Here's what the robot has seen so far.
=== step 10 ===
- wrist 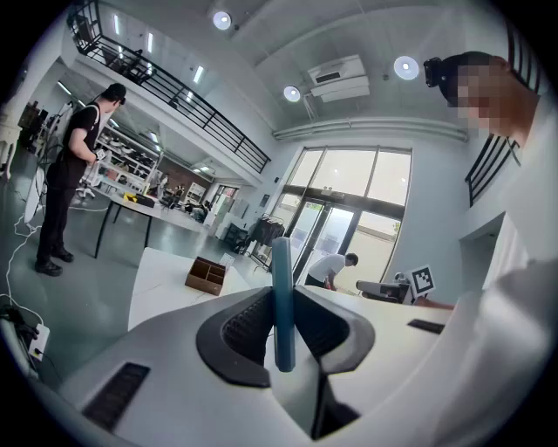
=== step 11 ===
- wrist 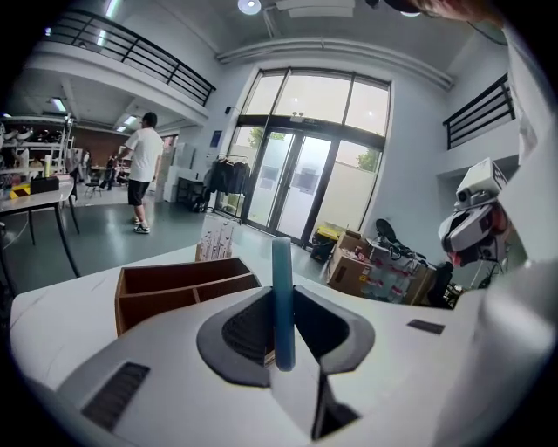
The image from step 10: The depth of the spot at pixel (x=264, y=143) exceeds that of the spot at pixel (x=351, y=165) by 1.53 metres.
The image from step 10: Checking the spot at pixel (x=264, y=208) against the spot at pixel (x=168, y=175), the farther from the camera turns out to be the spot at pixel (x=168, y=175).
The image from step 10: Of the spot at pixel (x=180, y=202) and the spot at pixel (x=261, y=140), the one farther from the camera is the spot at pixel (x=180, y=202).
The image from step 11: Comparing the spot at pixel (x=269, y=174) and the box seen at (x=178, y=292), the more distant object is the spot at pixel (x=269, y=174).
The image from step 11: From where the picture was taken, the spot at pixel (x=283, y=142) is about 2.68 metres away.
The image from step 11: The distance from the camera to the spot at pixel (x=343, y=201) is 2.48 metres.
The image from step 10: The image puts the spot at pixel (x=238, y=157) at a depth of 3.95 metres.
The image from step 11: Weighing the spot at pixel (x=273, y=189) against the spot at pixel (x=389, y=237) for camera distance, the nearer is the spot at pixel (x=389, y=237).
